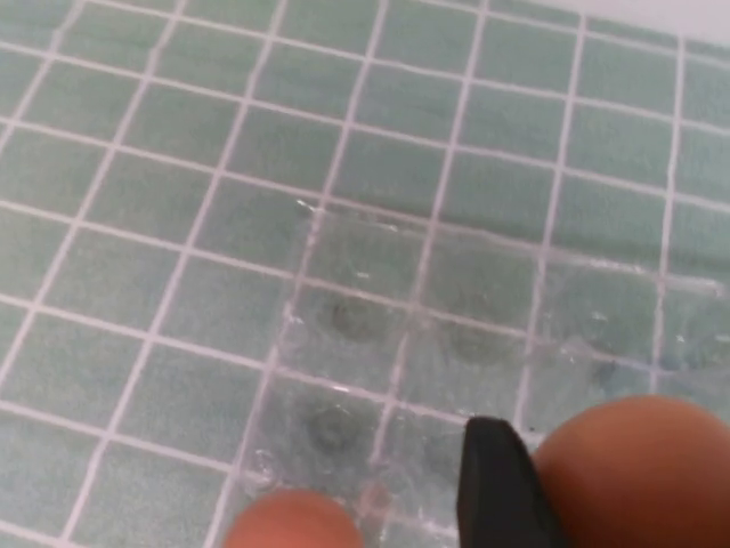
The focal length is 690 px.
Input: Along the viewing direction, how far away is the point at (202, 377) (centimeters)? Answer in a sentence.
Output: Looking through the camera, the point at (202, 377) is about 26.2 cm away.
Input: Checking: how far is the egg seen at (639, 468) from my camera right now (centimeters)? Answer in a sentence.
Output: From where the picture was taken, the egg seen at (639, 468) is about 11.2 cm away.
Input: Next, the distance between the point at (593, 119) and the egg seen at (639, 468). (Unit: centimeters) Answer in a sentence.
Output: The real-world distance between the point at (593, 119) and the egg seen at (639, 468) is approximately 23.7 cm.
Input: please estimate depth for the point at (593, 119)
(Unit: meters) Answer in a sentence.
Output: Seen from the camera, the point at (593, 119) lies at a depth of 0.316 m.
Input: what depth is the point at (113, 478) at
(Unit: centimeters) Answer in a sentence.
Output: The point at (113, 478) appears at a camera distance of 24.6 cm.
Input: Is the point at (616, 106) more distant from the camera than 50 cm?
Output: No
